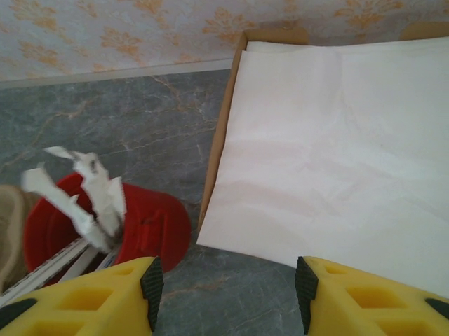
the crisp red bucket at 158,229 left or right of hand ... left
TCP to the white paper sheet at 334,168 along tool axis ... 14 cm
lateral gap to the white paper sheet at 334,168 ... right: 9 cm
